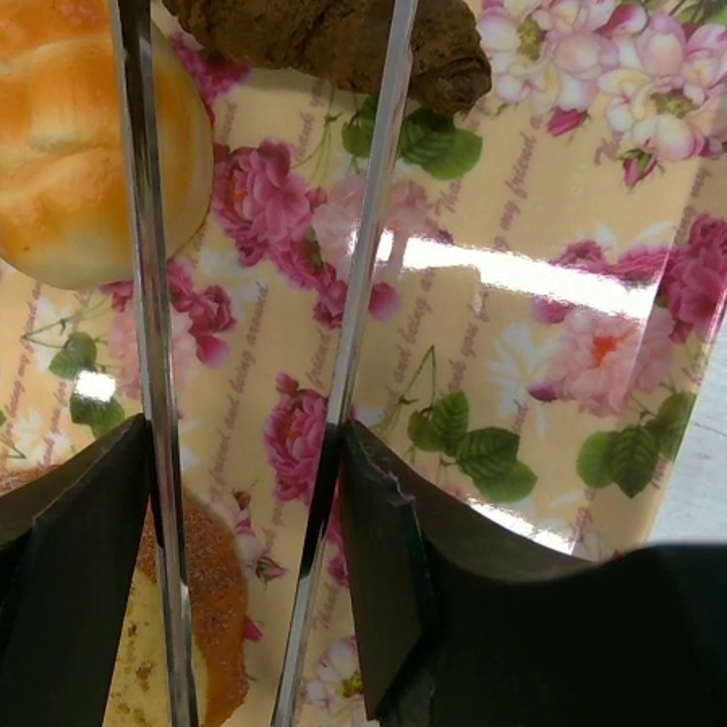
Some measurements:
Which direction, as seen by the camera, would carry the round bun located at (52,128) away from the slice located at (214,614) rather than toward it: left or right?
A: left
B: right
A
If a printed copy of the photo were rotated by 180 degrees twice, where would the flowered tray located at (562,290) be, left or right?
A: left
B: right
B
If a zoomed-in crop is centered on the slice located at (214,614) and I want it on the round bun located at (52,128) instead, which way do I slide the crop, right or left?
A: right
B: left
B
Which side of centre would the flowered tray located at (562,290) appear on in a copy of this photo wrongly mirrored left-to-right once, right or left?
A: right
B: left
B
